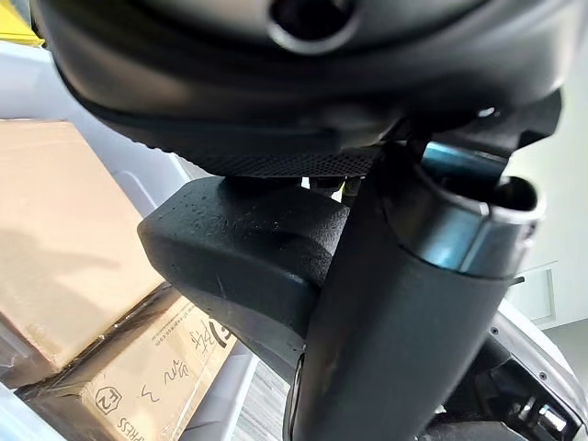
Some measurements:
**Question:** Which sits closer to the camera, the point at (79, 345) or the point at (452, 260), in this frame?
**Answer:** The point at (452, 260).

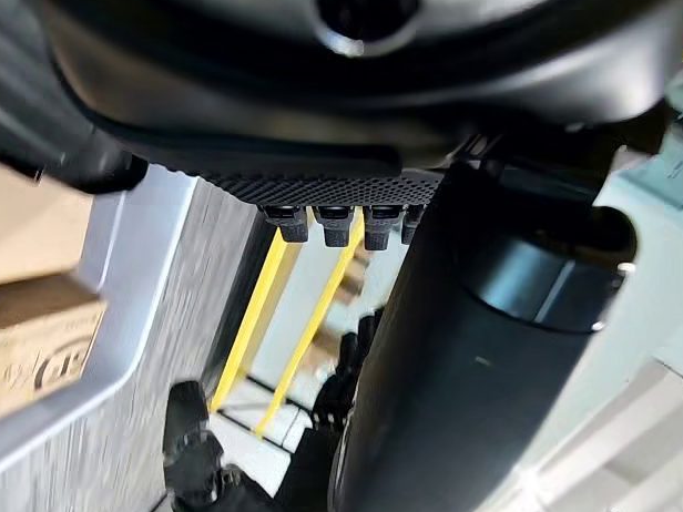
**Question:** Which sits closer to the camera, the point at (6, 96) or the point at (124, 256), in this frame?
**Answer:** The point at (6, 96).

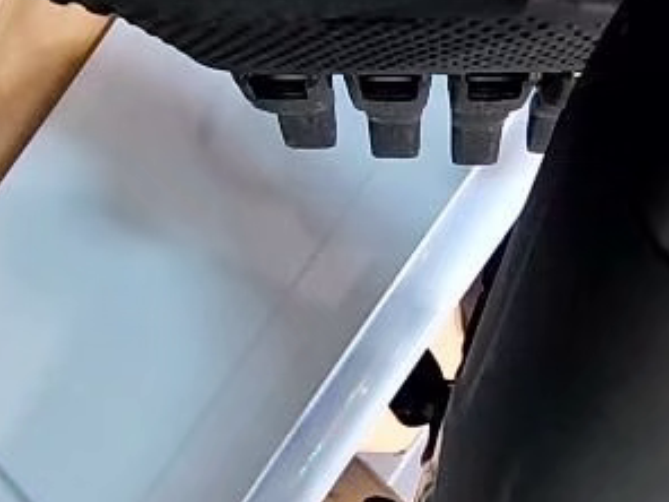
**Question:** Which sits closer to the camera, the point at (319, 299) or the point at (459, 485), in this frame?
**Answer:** The point at (459, 485).

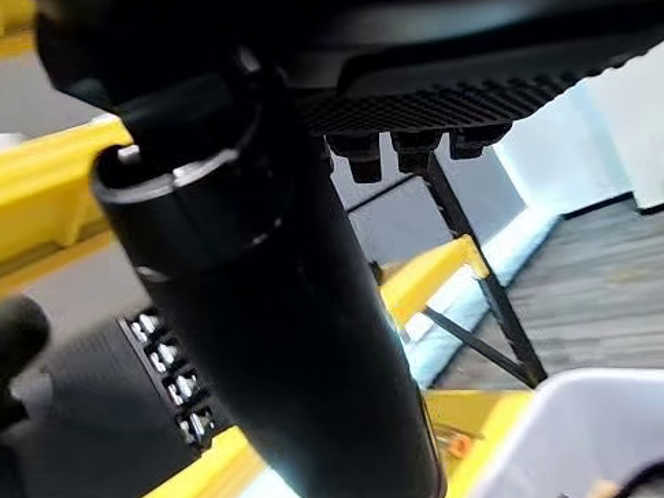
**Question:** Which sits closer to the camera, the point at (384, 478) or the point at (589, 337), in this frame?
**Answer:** The point at (384, 478).

